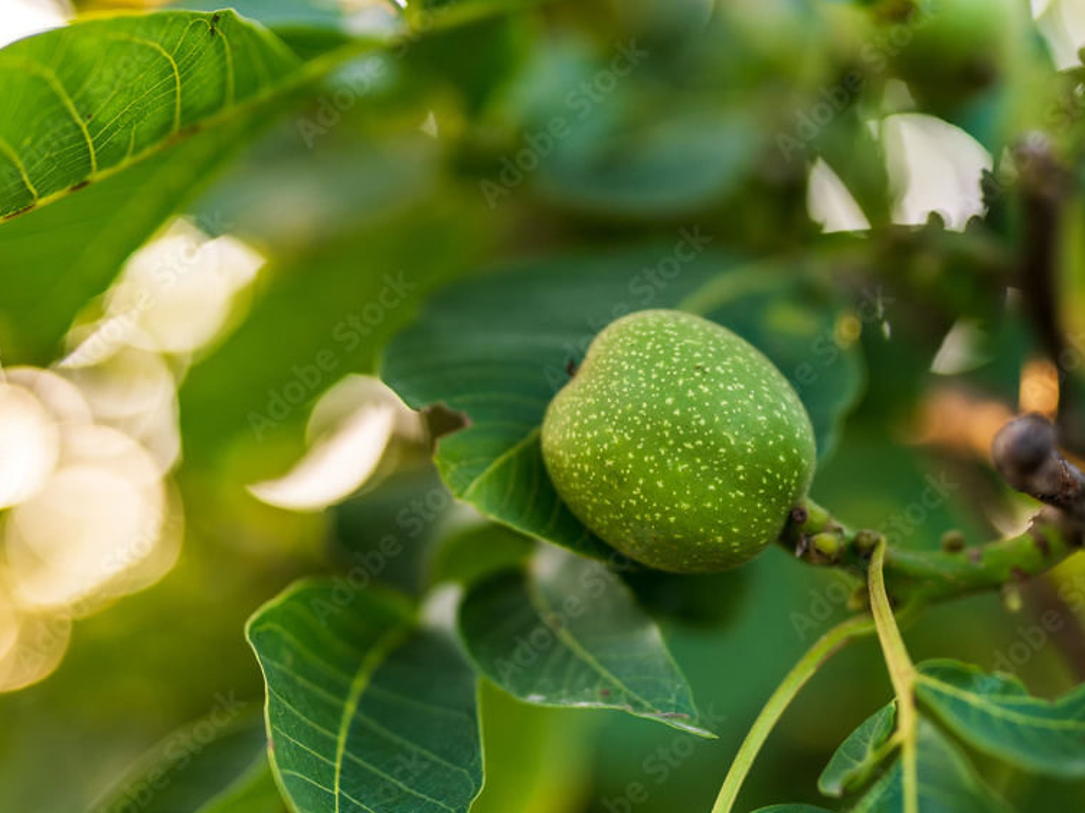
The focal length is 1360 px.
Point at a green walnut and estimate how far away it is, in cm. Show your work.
Pixel: (679, 443)
Edges: (578, 371), (786, 518)
Span in pixels = √((786 - 578)² + (518 - 371)²) = 255 px
Actual span ≈ 3.9 cm
Distance from the camera = focal length · actual span / span in pixels = 1360 · 3.9 / 255 = 20.8 cm
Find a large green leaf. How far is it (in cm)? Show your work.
Pixel: (554, 332)
Edges: (407, 401), (830, 301)
Span in pixels = √((830 - 407)² + (401 - 301)²) = 435 px
Actual span ≈ 8.4 cm
Distance from the camera = focal length · actual span / span in pixels = 1360 · 8.4 / 435 = 26.3 cm
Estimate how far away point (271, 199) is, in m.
0.369
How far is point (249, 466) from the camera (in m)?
0.383
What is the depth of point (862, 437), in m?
0.323
